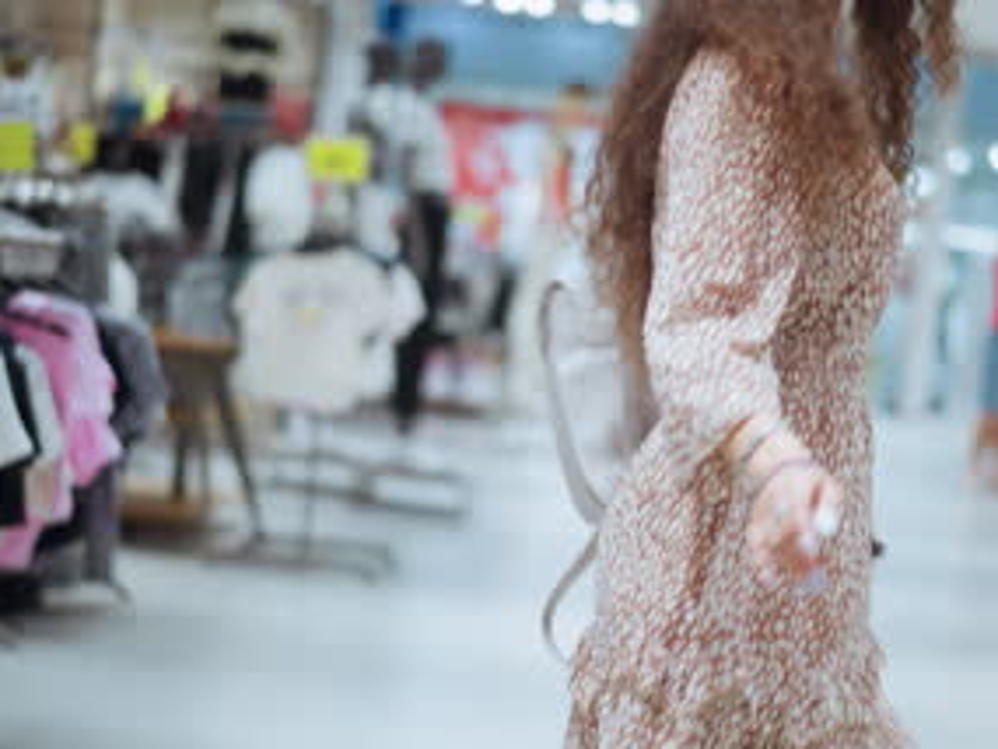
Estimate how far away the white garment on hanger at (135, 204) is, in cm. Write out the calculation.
Edge pixels: (82, 196), (168, 196)
True size ≈ 34.9 cm
Apparent size = 168 - 82 = 86 px
Focal length ≈ 2150 px
Depth = focal length · true size / apparent size = 2150 · 34.9 / 86 = 872.5 cm
